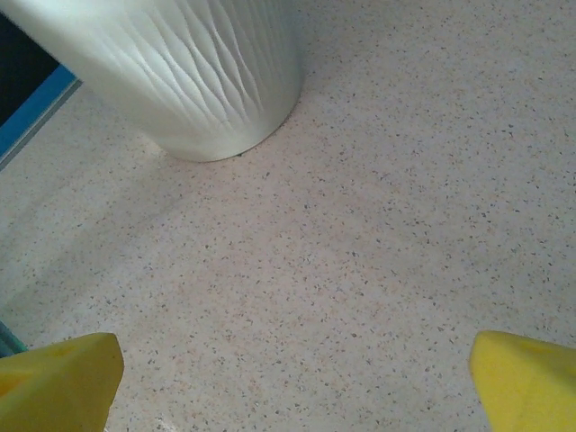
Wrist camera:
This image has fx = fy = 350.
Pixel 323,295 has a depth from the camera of 326 mm.
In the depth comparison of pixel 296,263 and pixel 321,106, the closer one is pixel 296,263.
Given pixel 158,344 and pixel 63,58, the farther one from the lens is pixel 158,344.
